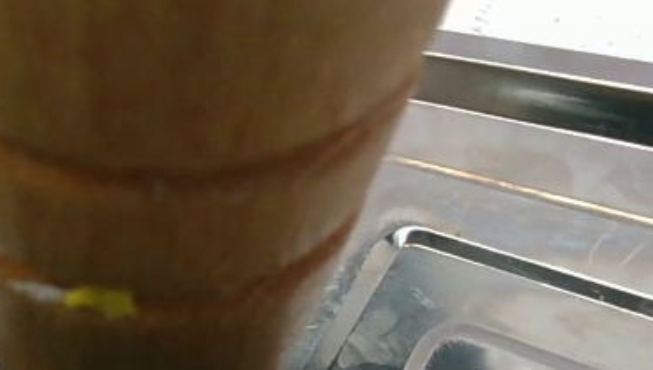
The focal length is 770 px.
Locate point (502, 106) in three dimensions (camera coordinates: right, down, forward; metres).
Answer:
(0.049, -0.022, 0.243)

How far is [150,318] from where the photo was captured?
0.054 m

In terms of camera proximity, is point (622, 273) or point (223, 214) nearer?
point (223, 214)

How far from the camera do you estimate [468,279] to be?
0.685 feet

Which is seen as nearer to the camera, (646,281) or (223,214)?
(223,214)

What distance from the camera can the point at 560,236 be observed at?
8.36 inches

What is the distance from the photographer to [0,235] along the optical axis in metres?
0.049

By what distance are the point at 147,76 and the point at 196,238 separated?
13 mm

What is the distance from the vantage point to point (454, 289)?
0.208 m

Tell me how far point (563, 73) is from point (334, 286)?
94mm

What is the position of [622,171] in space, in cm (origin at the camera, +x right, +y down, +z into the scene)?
(7.5, -0.3, 22.2)

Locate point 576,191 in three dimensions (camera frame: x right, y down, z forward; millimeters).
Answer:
(64, 2, 220)

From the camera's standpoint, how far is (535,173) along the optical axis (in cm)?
22.6

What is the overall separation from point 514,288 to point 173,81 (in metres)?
0.175

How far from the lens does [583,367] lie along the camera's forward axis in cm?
19.0

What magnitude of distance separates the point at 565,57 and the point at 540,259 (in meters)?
0.072

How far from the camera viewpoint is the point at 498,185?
226 mm

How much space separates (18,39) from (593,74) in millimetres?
225

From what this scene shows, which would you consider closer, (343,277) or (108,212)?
(108,212)

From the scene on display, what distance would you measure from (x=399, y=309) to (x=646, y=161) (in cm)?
7.5

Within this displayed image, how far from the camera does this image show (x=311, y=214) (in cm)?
5.4
